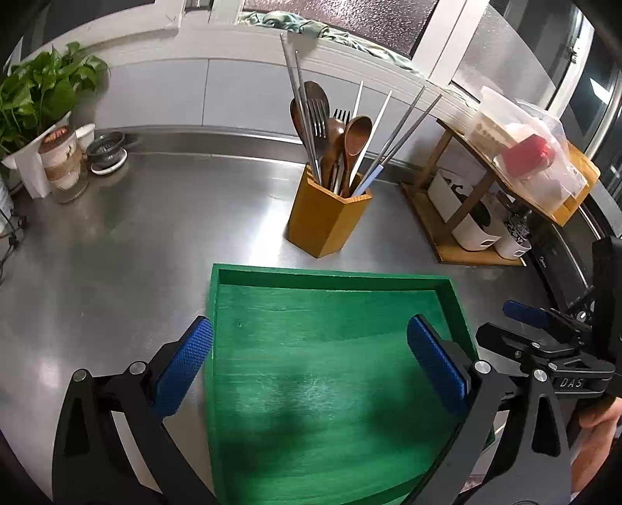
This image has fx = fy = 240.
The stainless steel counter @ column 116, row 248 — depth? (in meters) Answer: Roughly 0.235 m
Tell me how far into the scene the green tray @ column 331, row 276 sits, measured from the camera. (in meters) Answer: Roughly 0.258 m
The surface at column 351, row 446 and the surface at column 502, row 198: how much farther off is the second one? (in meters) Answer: Roughly 0.322 m
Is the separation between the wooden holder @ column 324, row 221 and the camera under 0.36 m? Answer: Yes
